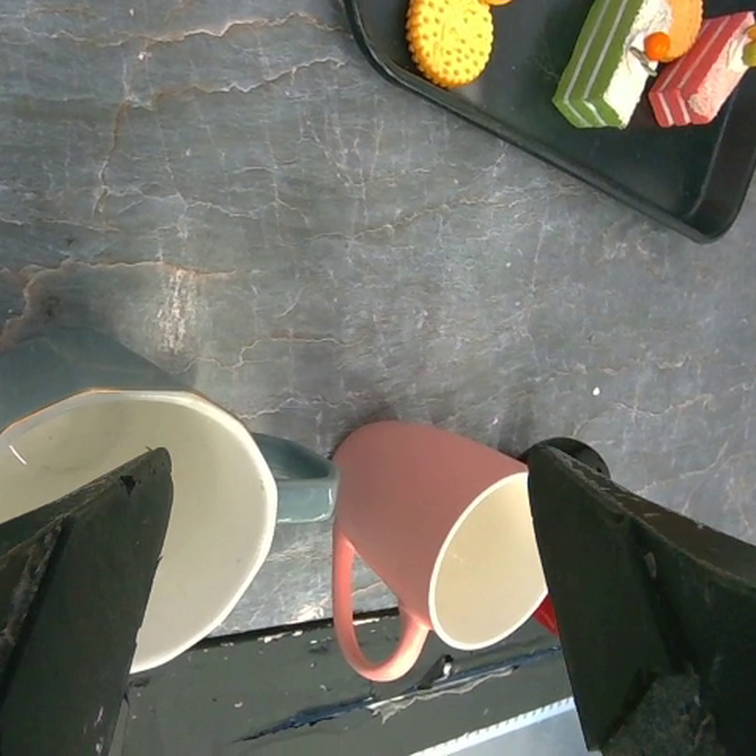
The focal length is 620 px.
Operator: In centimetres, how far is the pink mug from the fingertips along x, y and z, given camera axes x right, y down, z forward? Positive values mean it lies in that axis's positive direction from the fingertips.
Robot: [3.3, 3.1, 10.2]
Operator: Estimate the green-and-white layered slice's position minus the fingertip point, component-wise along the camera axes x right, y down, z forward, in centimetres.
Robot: [13.2, -17.6, 17.0]
